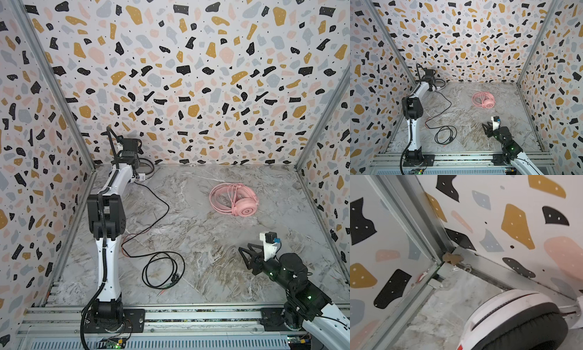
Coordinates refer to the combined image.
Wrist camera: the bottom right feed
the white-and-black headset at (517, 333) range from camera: 15.7 cm
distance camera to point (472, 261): 34.4 cm
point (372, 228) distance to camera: 32.6 cm
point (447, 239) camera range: 37.3 cm
